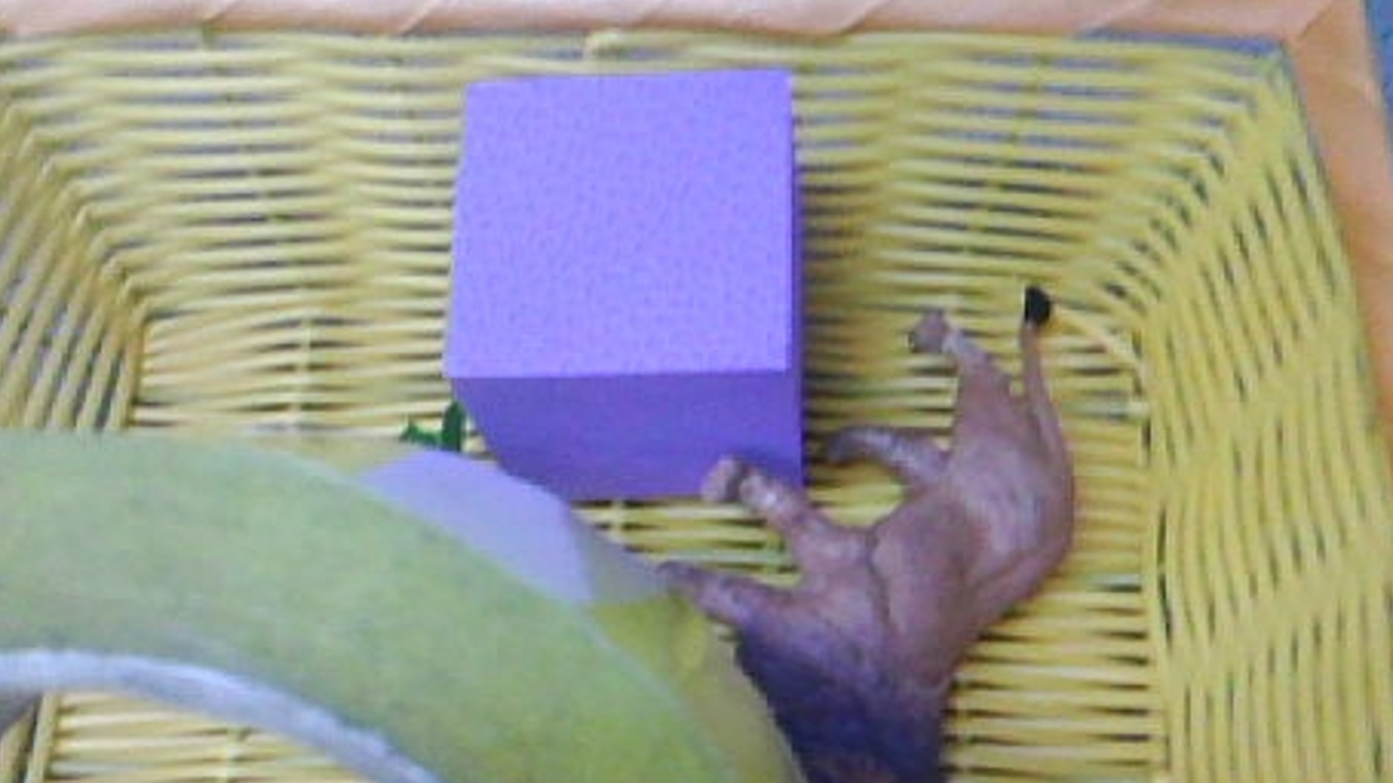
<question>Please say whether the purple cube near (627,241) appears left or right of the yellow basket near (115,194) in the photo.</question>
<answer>right</answer>
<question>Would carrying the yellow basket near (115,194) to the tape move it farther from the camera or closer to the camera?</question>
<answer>closer</answer>
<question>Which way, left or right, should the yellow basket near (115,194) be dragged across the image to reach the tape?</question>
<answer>right</answer>
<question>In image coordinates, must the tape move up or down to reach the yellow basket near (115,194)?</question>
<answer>up</answer>
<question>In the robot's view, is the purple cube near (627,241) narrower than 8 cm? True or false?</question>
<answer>true</answer>
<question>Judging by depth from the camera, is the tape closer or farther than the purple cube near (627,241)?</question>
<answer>closer</answer>
